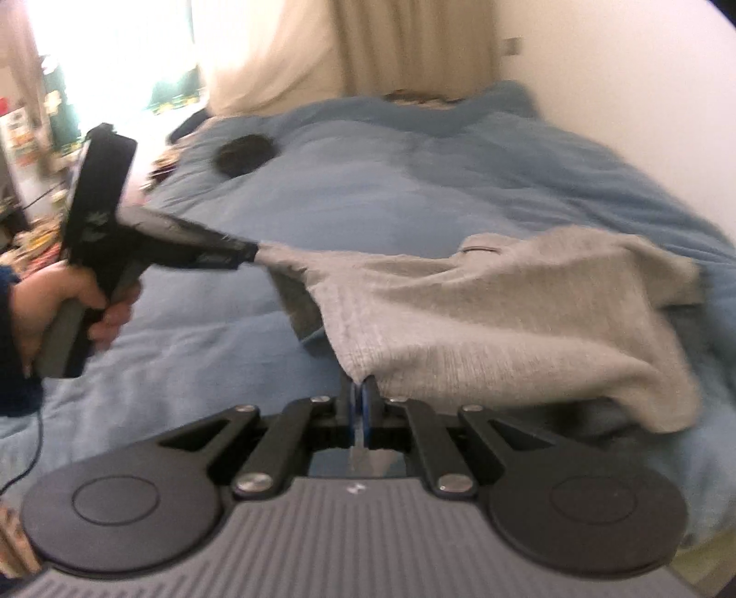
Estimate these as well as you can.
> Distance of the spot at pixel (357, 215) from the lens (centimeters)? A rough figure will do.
approximately 48 centimeters
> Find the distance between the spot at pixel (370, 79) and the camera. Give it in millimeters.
approximately 1486 millimeters
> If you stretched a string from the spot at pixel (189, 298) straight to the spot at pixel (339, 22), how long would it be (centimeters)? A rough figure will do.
approximately 167 centimeters
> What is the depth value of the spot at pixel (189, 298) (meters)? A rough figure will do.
approximately 0.43 meters
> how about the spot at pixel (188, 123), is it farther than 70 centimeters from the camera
yes
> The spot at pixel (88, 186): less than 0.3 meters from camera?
yes
